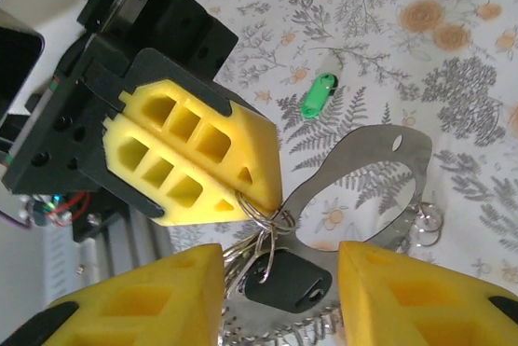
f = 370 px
1. Which direction, left or right, do you sweep the green-headed key located at column 319, row 95 to get it closer to the gripper, as the camera sees it?
left
2. If you crop this photo a little at a time from the bottom edge, which of the green-headed key located at column 319, row 95 or the black-headed key located at column 293, row 283 gets cut off first?
the black-headed key
3. Does reaching the black-headed key located at column 293, row 283 with the camera take a longer move than reaching the green-headed key located at column 319, row 95?
no
